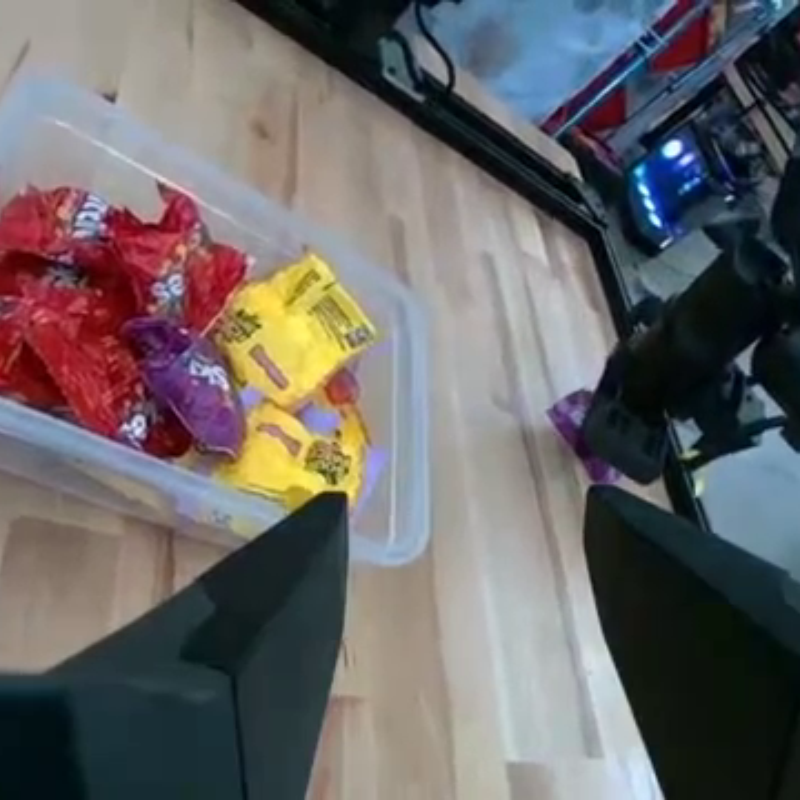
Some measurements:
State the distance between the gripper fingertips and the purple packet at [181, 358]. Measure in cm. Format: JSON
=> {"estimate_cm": 20.5}
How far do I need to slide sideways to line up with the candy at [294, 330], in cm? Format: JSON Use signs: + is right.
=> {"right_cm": -6.6}
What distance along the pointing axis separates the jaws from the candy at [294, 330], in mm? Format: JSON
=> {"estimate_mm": 248}
